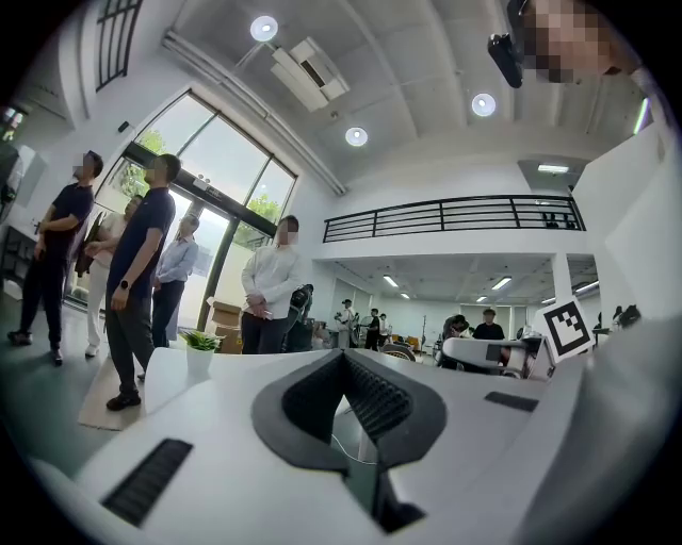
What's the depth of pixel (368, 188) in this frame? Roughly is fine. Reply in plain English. Roughly 4.3 meters from the viewpoint.
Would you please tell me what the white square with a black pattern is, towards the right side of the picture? A printed fiducial marker
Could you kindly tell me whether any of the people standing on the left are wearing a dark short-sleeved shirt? Yes, they are.
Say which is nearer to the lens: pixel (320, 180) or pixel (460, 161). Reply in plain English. Pixel (460, 161) is closer to the camera.
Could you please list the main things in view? People, gripper, white table, potted plant, windows, ceiling lights, balcony, cardboard boxes
